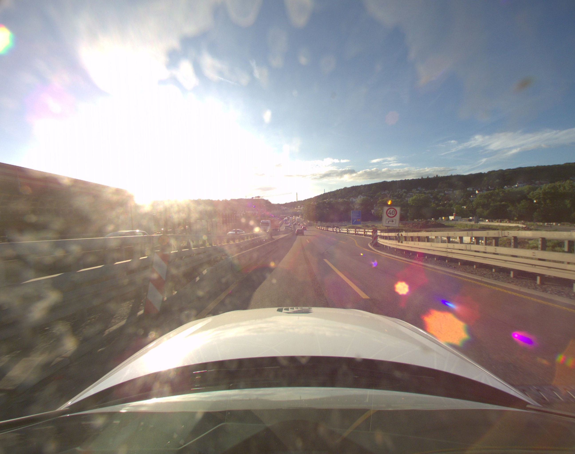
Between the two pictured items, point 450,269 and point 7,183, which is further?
point 7,183

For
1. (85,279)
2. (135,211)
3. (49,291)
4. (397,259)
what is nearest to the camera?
(49,291)

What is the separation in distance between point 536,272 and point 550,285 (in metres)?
0.49

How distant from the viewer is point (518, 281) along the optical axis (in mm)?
5778

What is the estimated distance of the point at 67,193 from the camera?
61.8 feet

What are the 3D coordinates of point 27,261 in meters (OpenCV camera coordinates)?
(-3.31, 0.44, 2.70)

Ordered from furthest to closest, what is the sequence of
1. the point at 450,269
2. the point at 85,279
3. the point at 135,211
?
the point at 135,211 > the point at 450,269 > the point at 85,279

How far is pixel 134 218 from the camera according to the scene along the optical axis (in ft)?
92.2

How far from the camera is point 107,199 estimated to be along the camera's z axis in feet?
74.9

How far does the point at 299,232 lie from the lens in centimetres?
4407

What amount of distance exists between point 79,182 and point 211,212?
33.7 metres

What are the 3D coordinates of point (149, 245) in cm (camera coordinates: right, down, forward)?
(-351, 49, 530)

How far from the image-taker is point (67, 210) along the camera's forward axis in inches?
823

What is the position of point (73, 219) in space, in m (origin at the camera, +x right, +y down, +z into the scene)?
(-21.69, -0.66, 21.46)

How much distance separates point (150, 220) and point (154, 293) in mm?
33033

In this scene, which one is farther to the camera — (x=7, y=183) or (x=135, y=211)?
(x=135, y=211)

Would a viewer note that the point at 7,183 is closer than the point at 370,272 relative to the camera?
No

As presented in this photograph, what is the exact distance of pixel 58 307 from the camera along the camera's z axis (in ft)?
9.47

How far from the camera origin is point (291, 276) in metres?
6.97

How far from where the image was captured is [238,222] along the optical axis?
79307 mm

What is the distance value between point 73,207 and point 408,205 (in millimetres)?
30920

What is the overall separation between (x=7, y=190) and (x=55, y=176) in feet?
9.21

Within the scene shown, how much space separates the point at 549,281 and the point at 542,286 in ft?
2.14
